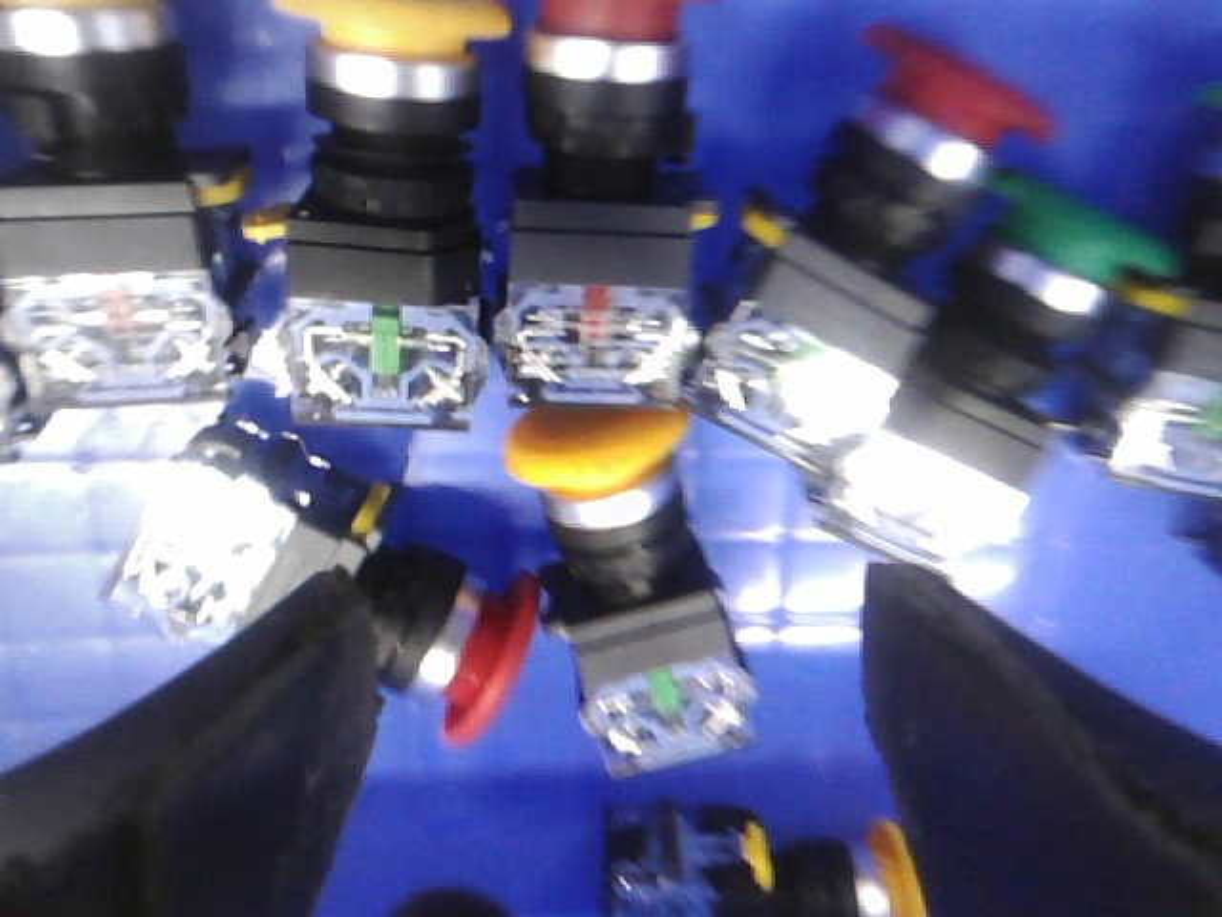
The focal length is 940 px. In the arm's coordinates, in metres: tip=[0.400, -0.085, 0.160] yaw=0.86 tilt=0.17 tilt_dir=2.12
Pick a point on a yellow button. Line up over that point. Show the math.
Yellow button: at (594, 446)
Going straight down, the gripper lands at: (586, 530)
Gap right in the picture ≈ 0.001 m
Gap up in the picture ≈ 0.018 m
Picture right, in the arm's axes = (cos(yaw), sin(yaw)) = (cos(0.86), sin(0.86)) = (0.652, 0.758)
Picture up, in the arm's axes = (-sin(yaw), cos(yaw)) = (-0.758, 0.652)
Move = gap right × picture right + gap up × picture up = 0.001 × (0.652, 0.758) + 0.018 × (-0.758, 0.652) = (-0.013, 0.012) m
Target = tip + move = (0.400, -0.085) + (-0.013, 0.012) = (0.387, -0.073) m
Distance to move = √((-0.013)² + 0.012²) = 0.018 m
Lined up before moving (within 0.02 m)? 0.018 < 0.02, so yes
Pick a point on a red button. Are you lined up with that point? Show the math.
Red button: at (493, 660)
Going straight down, the gripper lands at: (586, 530)
Gap right in the picture ≈ -0.017 m
Gap up in the picture ≈ -0.028 m
Picture right, in the arm's axes = (cos(yaw), sin(yaw)) = (cos(0.86), sin(0.86)) = (0.652, 0.758)
Picture up, in the arm's axes = (-sin(yaw), cos(yaw)) = (-0.758, 0.652)
Move = gap right × picture right + gap up × picture up = -0.017 × (0.652, 0.758) + (-0.028) × (-0.758, 0.652) = (0.010, -0.031) m
Target = tip + move = (0.400, -0.085) + (0.010, -0.031) = (0.410, -0.116) m
Distance to move = √(0.010² + (-0.031)²) = 0.033 m
Lined up (within 0.02 m)? 0.033 ≥ 0.02, so no
